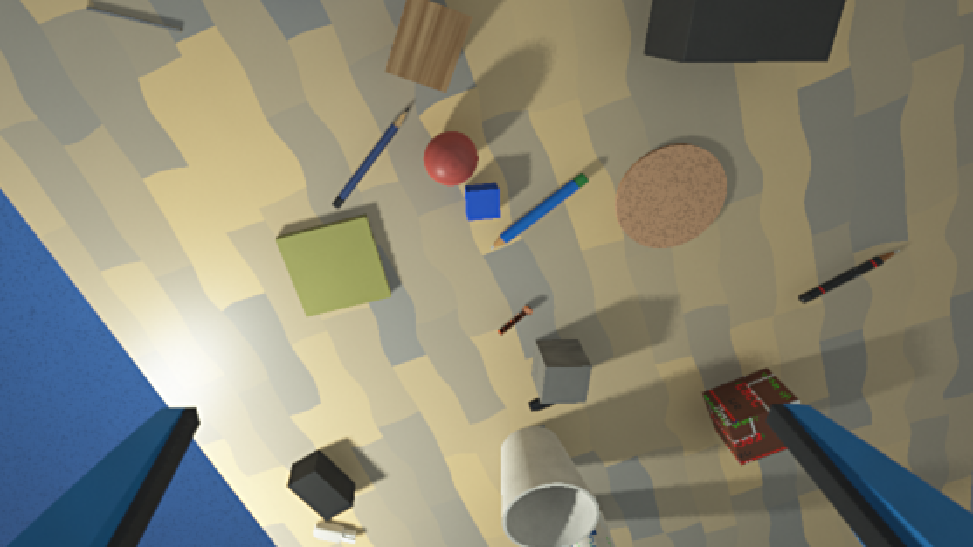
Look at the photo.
Horizontal alignment with the pencil located at 369,161 requires moving which way, left or right?
Answer: Left
Horizontal alignment with the block located at 483,201 requires moving which way, left or right?
Answer: Right
Horizontal alignment with the tile located at 334,266 requires moving which way, left or right?
Answer: Left
Horizontal alignment with the pen located at 542,210 requires moving which way, left or right?
Answer: Right
